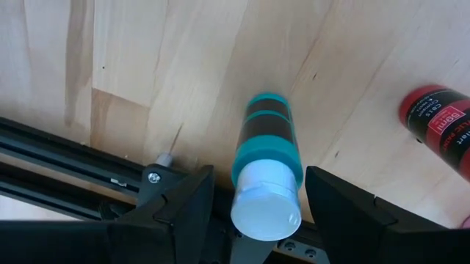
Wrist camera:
Give your best guess for how wide the small teal paint bottle at column 266, row 168 is. In cm, please. A rough figure will do.
Roughly 3 cm.
Which is nearer to us in this shot, the silver screw at column 154, row 177 or the small teal paint bottle at column 266, row 168?
The small teal paint bottle.
How far off is the small teal paint bottle at column 266, row 168 from the silver screw at column 154, row 177? In cm, please. A rough figure will do.
Roughly 12 cm.
